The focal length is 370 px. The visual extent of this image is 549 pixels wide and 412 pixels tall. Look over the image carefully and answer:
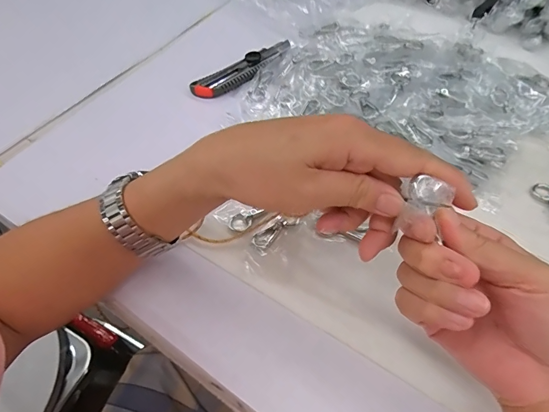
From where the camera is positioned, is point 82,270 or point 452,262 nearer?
point 452,262

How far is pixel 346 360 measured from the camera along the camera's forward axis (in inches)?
12.17

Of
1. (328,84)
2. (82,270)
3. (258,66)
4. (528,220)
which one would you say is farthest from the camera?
(258,66)

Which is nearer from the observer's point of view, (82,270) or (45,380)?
(82,270)

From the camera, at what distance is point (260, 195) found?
0.23 m

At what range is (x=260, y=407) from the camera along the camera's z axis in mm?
311

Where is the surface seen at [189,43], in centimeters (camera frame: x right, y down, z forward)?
(-12.7, -24.3, 56.3)

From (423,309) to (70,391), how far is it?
1.848 feet

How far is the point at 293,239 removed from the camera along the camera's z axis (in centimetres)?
35.5

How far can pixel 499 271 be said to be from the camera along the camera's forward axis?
0.716 feet

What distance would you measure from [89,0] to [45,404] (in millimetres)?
999

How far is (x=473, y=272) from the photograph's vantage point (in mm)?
207

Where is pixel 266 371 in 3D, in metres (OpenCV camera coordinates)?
(-0.007, 0.139, 0.315)

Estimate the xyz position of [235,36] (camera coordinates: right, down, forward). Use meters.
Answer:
(-0.064, -0.276, 0.609)

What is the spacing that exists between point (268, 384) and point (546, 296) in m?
0.21

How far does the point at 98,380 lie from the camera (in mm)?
604

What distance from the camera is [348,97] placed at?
0.43m

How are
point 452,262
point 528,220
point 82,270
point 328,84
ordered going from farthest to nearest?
point 328,84, point 528,220, point 82,270, point 452,262

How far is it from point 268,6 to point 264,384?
46.9cm

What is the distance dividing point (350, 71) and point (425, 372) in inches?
13.09

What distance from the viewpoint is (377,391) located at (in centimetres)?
29.8

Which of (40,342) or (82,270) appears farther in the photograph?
(40,342)

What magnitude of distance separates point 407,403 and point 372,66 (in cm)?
35.7
